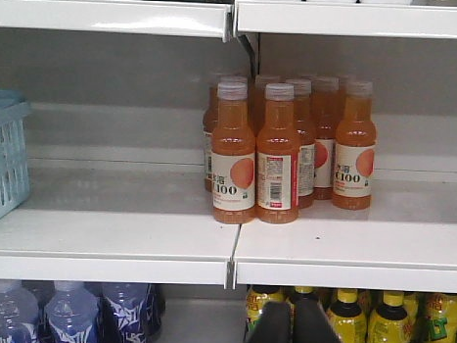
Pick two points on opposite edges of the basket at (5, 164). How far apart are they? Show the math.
Physical size ~ 18.7 cm
Edges: (5, 90), (5, 214)
Size in the image = 214 - 90 = 124 px
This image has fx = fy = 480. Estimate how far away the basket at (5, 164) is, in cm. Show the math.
Depth = focal length * physical size / size in the image = 480 * 18.7 / 124 = 72.4 cm
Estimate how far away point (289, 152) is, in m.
0.681
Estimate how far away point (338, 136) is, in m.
0.758
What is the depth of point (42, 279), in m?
0.614
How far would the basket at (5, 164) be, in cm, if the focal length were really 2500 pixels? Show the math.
Depth = focal length * physical size / size in the image = 2500 * 18.7 / 124 = 377.0 cm
